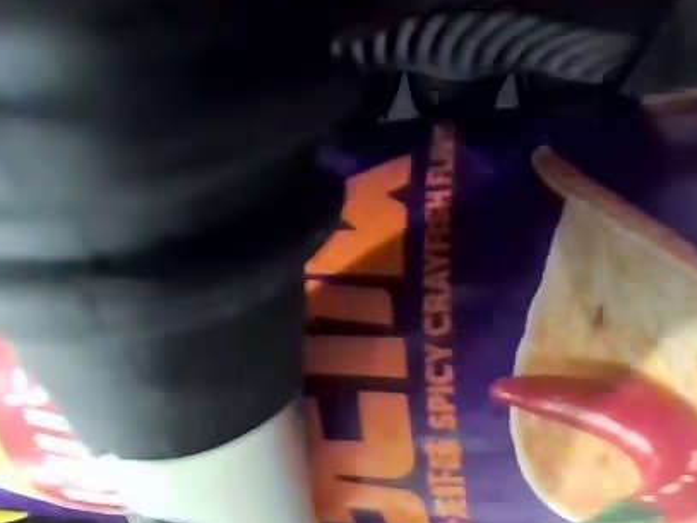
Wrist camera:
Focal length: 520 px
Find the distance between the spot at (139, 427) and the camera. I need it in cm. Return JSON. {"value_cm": 6.0}
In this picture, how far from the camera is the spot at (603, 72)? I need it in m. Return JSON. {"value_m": 0.082}
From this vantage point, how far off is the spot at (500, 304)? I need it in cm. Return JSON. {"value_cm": 7.4}
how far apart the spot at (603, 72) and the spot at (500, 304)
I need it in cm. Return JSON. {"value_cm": 3.9}
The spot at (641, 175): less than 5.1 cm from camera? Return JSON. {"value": false}
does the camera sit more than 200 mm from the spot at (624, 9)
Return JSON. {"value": false}
